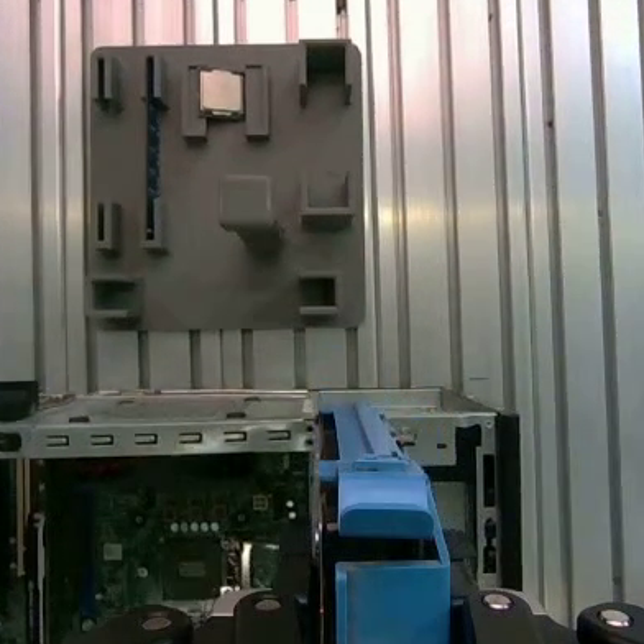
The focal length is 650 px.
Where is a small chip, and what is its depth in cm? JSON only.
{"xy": [220, 92], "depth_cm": 48.7}
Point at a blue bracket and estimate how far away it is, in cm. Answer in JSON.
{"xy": [386, 541], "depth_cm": 12.4}
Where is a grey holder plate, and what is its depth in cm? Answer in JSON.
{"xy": [227, 188], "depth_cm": 35.6}
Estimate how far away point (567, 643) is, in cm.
11.0
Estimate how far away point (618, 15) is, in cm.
51.3
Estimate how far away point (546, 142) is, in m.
0.51
